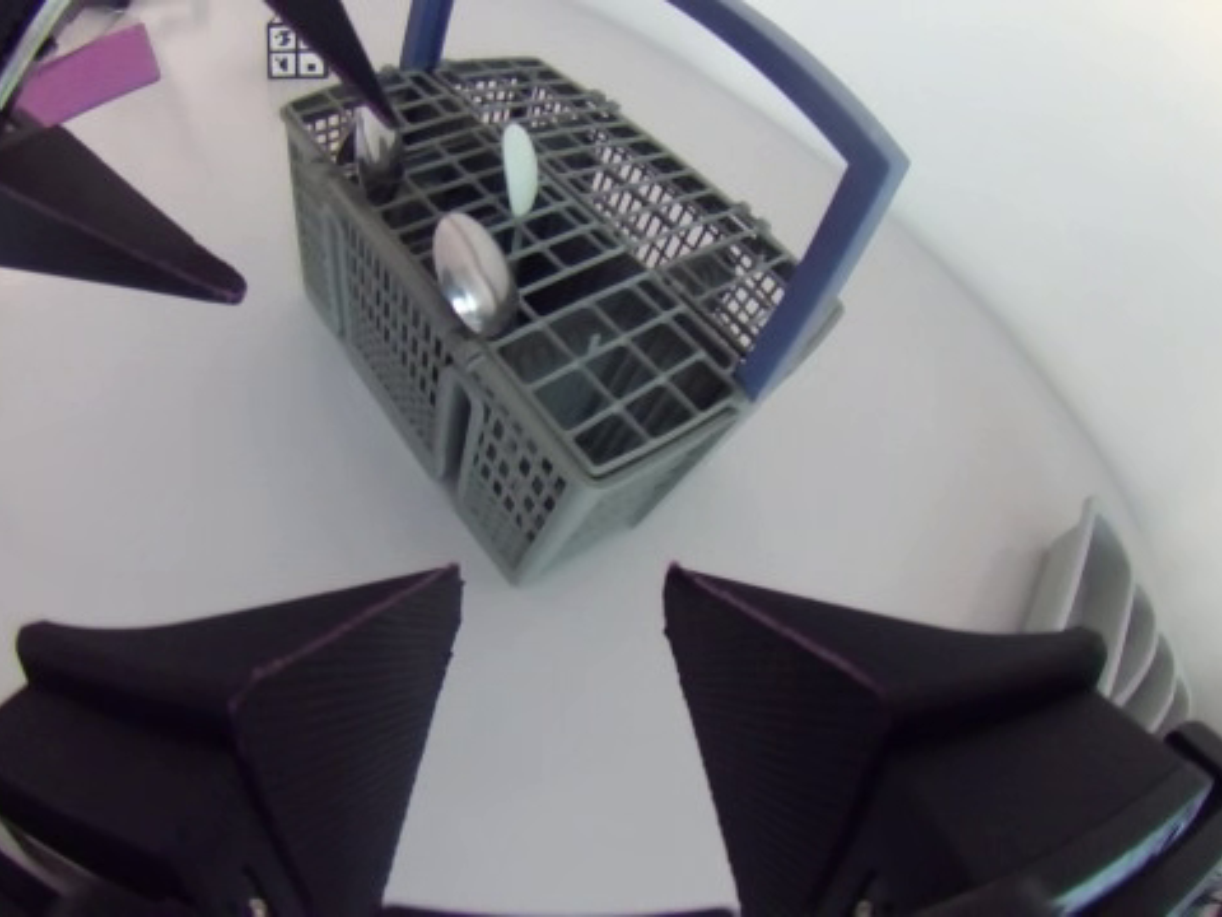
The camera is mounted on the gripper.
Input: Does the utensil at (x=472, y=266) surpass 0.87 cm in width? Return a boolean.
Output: true
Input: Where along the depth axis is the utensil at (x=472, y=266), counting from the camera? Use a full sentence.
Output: From the lens, the utensil at (x=472, y=266) is about 16.3 cm away.
